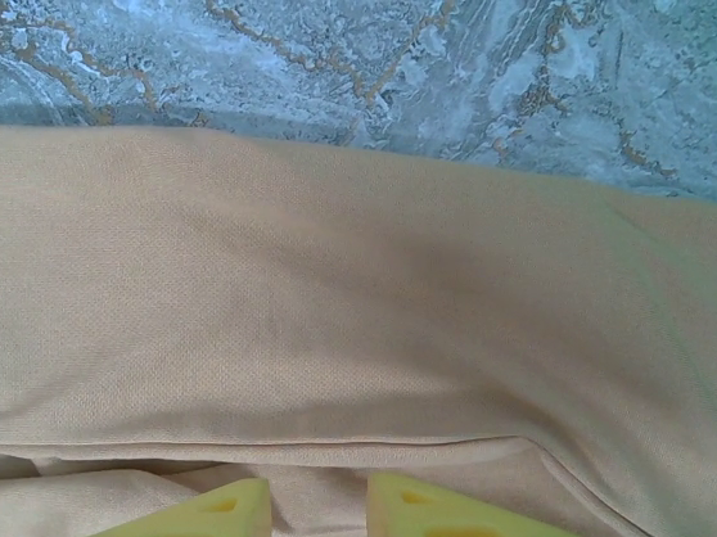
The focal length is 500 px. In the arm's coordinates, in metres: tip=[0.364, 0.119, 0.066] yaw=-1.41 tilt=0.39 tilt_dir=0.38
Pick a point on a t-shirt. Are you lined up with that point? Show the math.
T-shirt: at (285, 283)
Going straight down, the gripper lands at: (333, 422)
Error right in the image ≈ -0.013 m
Error up in the image ≈ 0.040 m
Image right, in the arm's axes = (cos(yaw), sin(yaw)) = (cos(-1.41), sin(-1.41)) = (0.160, -0.987)
Image up, in the arm's axes = (-sin(yaw), cos(yaw)) = (0.987, 0.160)
Move = error right * image right + error up * image up = -0.013 * (0.160, -0.987) + 0.040 * (0.987, 0.160) = (0.037, 0.019) m
Goal = tip + move = (0.364, 0.119) + (0.037, 0.019) = (0.401, 0.138) m
Distance to move = sqrt(0.037^2 + 0.019^2) = 0.042 m
Lined up (within 0.02 m)? 0.042 >= 0.02, so no
